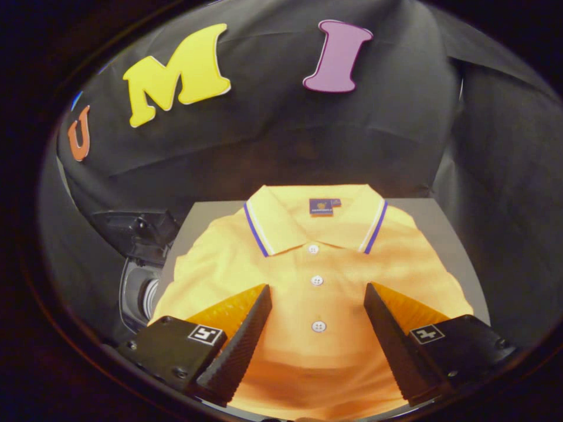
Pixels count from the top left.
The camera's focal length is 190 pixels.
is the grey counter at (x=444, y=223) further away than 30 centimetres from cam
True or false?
false
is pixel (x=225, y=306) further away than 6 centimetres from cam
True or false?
true
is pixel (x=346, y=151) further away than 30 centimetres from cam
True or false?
true
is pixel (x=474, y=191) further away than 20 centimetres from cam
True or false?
true
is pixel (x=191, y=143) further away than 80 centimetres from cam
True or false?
false
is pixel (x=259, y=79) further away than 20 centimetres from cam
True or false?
true
